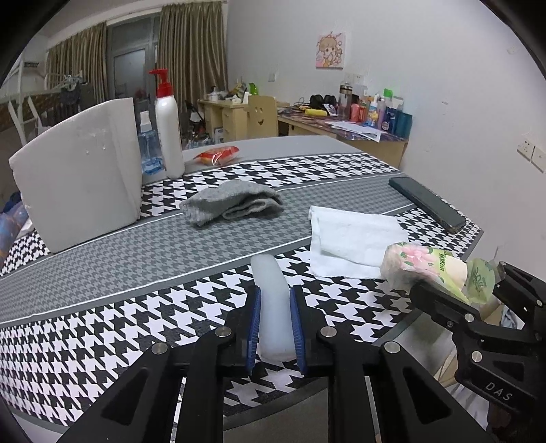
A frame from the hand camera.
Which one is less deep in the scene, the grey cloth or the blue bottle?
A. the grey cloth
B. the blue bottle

A.

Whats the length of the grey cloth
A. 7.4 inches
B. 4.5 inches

B.

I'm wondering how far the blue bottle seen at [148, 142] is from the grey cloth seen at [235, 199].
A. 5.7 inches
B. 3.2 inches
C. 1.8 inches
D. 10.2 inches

D.

